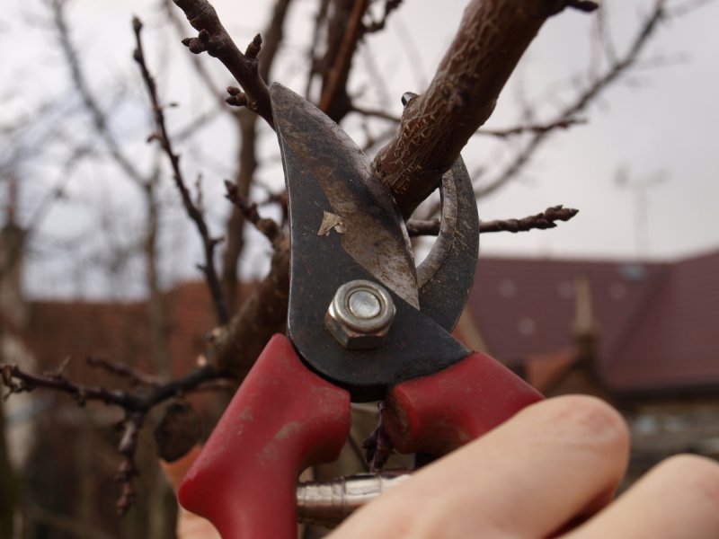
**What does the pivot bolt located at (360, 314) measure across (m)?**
0.013 m

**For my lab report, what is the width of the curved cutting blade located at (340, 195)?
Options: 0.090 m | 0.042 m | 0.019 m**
0.019 m

